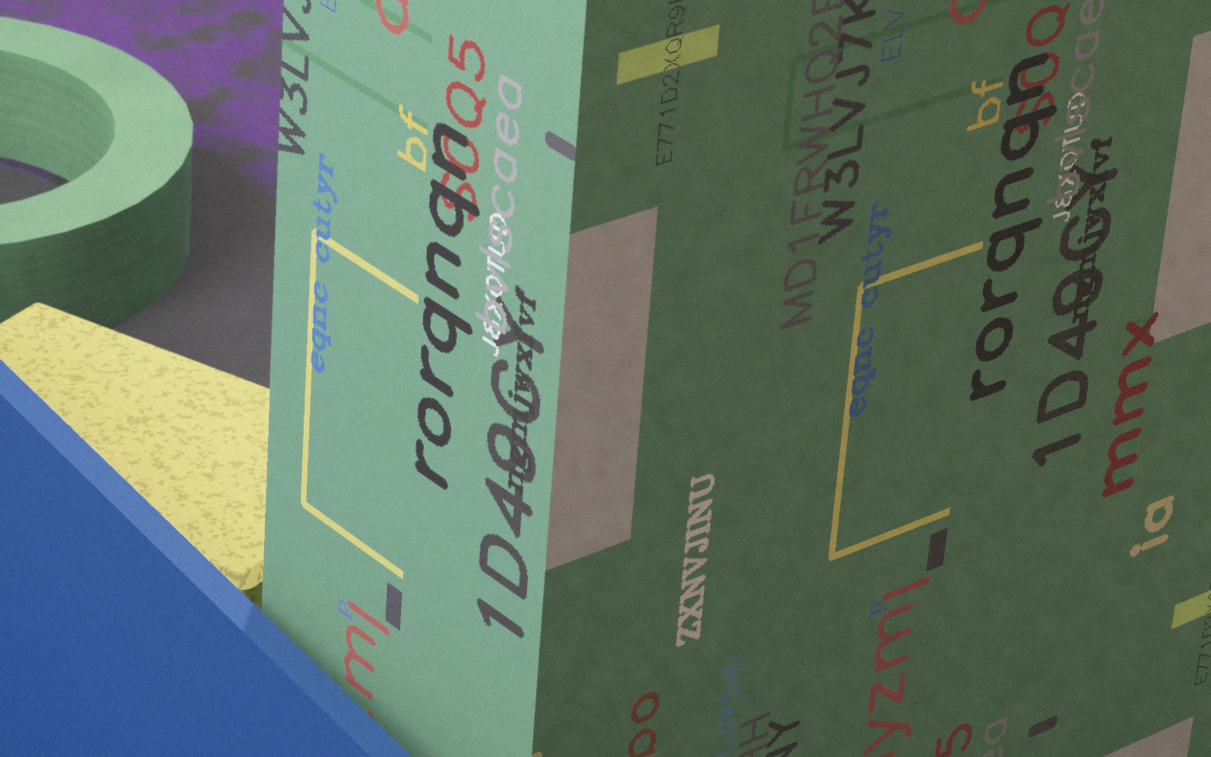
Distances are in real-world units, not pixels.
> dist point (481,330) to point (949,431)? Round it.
0.08 m
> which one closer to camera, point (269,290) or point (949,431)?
point (949,431)
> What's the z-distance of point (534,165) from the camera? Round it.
0.55 m
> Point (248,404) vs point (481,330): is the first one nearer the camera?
no
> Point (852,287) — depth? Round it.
0.59 m
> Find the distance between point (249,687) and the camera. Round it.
0.61 m
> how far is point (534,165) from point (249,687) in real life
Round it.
0.10 m
